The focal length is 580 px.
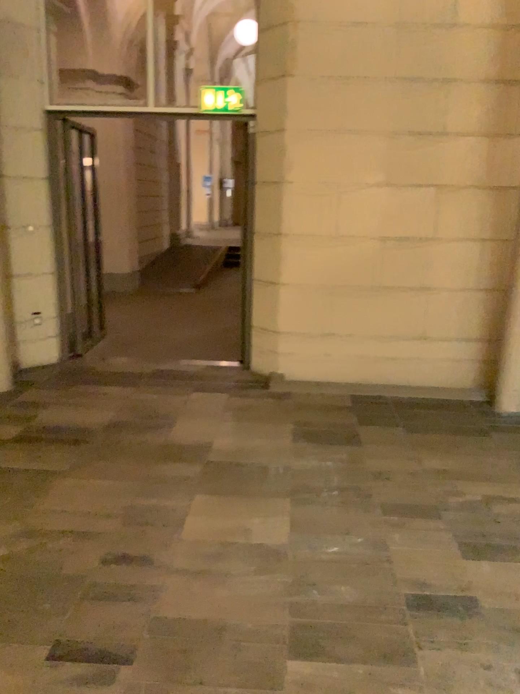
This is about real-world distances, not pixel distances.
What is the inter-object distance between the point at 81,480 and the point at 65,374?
1999mm

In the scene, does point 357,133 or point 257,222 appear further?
point 257,222

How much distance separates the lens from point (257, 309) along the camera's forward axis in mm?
4945

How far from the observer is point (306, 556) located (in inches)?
99.0

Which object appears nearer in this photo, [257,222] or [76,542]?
[76,542]

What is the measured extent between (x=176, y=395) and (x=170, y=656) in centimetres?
260

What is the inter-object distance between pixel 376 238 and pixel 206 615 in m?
3.33

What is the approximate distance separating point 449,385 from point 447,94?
7.42ft

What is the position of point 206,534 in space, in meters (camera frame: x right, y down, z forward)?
(-0.25, 0.87, 2.66)

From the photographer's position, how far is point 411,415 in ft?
13.9

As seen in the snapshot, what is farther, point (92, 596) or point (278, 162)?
point (278, 162)

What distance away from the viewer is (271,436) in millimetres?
3756

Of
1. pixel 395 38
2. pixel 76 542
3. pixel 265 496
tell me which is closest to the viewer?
pixel 76 542

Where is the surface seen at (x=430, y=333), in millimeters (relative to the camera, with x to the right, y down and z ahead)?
(1405, -95, 4801)

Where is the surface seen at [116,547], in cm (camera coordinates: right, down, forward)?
(-63, 89, 254)

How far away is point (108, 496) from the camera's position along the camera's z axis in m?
2.97

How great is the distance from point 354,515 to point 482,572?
634 millimetres

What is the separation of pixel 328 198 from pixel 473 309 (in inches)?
58.9

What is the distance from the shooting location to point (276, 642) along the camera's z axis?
2021 mm

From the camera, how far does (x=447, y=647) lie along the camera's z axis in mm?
2023

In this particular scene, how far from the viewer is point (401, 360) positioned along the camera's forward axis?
4.86 meters

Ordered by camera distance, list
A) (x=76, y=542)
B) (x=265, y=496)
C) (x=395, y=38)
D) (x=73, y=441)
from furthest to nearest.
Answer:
(x=395, y=38)
(x=73, y=441)
(x=265, y=496)
(x=76, y=542)

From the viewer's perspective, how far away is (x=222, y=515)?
2.82 meters
